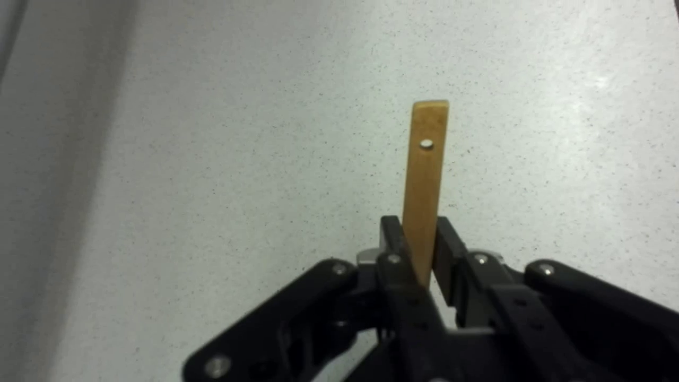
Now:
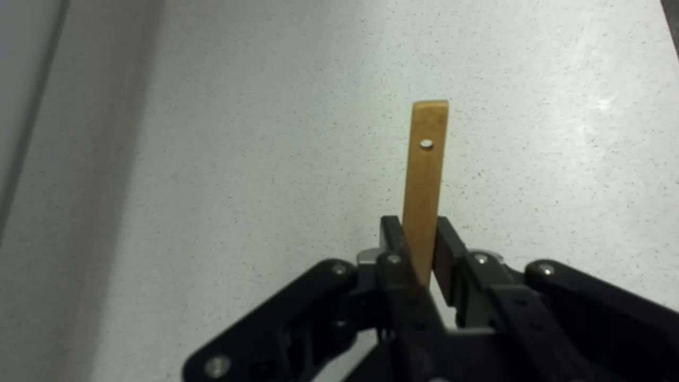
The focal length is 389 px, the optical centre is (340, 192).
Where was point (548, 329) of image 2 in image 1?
on the gripper
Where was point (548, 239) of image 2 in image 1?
[536, 220]
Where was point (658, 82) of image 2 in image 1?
[659, 60]
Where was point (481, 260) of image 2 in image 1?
on the gripper
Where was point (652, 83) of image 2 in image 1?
[653, 61]
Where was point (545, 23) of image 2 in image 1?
out of view
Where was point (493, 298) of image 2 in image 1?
on the gripper
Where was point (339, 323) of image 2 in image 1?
on the gripper
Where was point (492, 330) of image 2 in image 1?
on the gripper
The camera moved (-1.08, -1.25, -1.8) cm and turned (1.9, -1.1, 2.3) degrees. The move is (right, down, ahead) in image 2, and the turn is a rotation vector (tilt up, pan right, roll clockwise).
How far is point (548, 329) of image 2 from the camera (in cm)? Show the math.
In image 1: it moves with the camera, so can't triangulate
Depth by eye ≈ 8.8 cm
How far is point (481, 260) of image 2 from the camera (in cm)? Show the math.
In image 1: it moves with the camera, so can't triangulate
Depth by eye ≈ 12.6 cm
